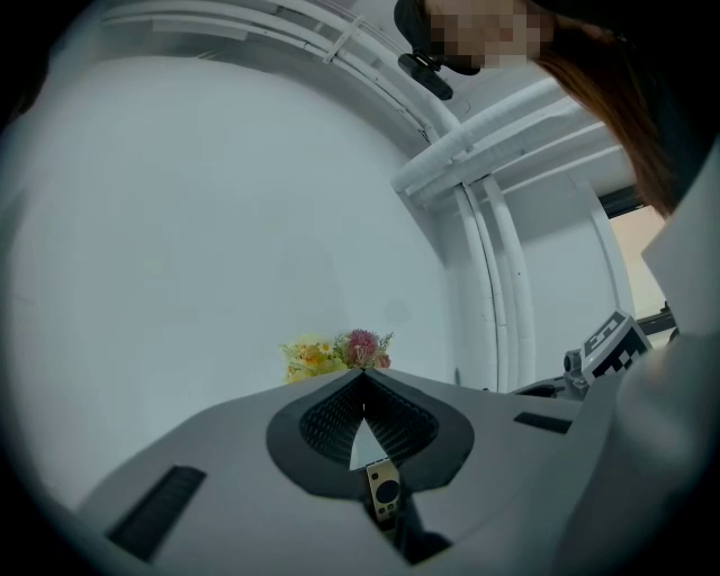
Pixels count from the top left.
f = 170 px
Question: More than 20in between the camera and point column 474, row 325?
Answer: yes

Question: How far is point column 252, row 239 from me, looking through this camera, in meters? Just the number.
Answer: 0.428

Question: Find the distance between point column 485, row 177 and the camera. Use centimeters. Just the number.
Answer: 76.1

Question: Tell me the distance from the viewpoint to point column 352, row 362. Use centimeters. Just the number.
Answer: 31.7

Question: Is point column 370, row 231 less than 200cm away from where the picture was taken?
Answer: yes

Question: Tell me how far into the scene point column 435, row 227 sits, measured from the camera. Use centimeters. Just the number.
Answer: 120.2

